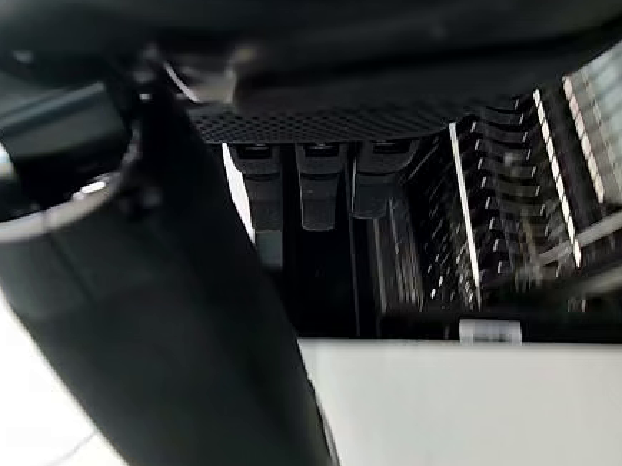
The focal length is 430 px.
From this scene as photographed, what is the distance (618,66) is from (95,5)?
0.646 metres

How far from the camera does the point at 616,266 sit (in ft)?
1.065

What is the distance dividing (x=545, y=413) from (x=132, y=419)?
351 millimetres

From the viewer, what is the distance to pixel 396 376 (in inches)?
12.03

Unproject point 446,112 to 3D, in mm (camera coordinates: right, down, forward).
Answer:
(22, -20, 74)

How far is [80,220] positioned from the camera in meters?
0.044

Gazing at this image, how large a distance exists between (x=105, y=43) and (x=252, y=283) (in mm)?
34

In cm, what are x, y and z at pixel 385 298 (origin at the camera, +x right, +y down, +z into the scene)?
(5.7, 5.1, 33.8)

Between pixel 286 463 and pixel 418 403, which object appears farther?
pixel 418 403

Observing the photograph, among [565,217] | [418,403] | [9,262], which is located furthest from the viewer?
[565,217]

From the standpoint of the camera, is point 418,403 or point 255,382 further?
point 418,403

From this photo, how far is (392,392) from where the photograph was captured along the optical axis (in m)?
0.298

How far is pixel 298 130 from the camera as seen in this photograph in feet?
0.279

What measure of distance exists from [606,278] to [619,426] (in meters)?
0.116

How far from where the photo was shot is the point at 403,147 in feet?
0.379

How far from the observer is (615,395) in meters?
0.351

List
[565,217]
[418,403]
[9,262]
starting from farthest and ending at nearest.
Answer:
[565,217] > [418,403] > [9,262]

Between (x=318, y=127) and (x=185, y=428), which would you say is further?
(x=318, y=127)

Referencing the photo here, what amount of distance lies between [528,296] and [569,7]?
14.10 inches

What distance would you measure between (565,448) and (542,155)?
0.281 metres

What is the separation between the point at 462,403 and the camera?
31.1 centimetres

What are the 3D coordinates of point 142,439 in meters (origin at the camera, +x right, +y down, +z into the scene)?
(-0.024, 0.030, 0.059)

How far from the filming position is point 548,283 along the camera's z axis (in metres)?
0.376
